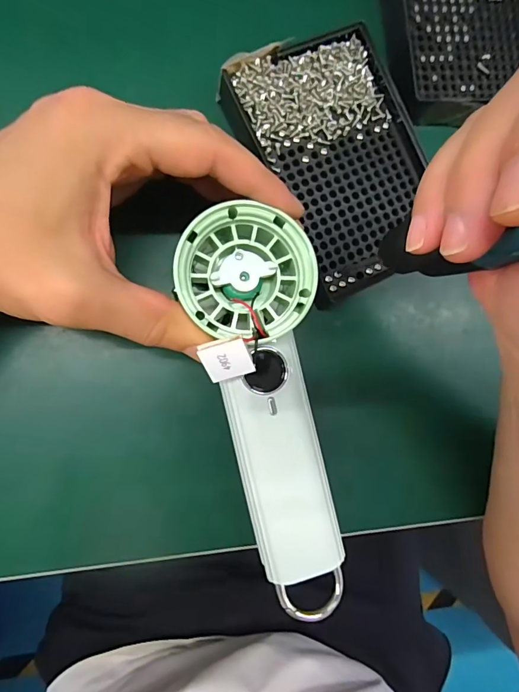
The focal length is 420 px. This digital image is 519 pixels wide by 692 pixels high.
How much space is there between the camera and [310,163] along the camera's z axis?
0.766 ft

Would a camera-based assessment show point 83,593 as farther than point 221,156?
Yes

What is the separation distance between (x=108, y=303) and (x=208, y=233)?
0.056m

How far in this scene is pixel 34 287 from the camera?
149 millimetres

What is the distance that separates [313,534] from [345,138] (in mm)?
212

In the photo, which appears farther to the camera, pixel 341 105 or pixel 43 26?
pixel 43 26

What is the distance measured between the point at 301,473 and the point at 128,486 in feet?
0.328

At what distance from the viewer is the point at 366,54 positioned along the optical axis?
236 millimetres

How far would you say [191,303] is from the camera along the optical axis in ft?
0.588

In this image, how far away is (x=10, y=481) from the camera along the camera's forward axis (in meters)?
0.214

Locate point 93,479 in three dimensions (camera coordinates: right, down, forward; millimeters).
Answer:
(-89, 72, 225)

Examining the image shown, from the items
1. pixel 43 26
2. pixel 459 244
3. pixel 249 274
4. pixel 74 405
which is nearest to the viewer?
pixel 459 244

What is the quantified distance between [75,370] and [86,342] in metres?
0.016

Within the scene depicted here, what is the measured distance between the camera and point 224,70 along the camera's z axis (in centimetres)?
21.8

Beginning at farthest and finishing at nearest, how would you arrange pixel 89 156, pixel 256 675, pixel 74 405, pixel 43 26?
pixel 43 26, pixel 256 675, pixel 74 405, pixel 89 156

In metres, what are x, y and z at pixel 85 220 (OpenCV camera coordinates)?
(-0.064, -0.046, 0.152)

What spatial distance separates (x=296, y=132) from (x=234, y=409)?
156mm

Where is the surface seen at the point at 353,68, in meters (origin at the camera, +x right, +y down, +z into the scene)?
(0.053, -0.156, 0.235)

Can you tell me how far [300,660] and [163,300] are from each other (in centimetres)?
29.2

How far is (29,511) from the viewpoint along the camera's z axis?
216 mm

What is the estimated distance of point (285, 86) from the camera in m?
0.228

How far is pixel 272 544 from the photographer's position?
0.643ft

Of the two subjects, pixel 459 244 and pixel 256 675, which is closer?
pixel 459 244
